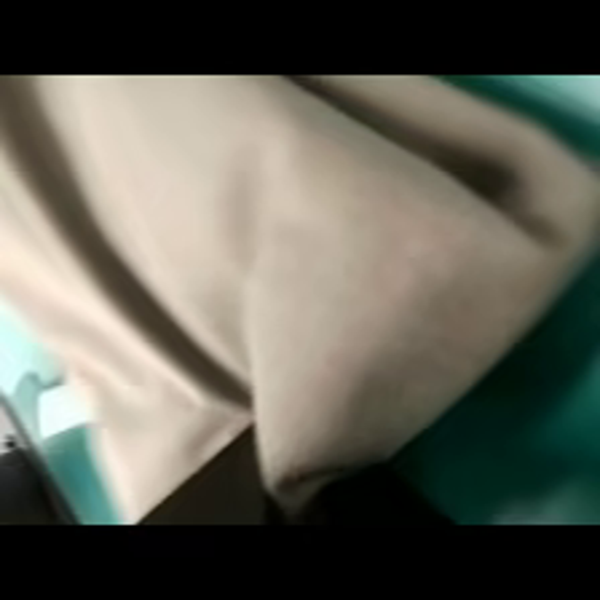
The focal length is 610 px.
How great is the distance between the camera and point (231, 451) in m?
0.135

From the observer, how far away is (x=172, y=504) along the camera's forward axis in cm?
11.1

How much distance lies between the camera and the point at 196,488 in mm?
116
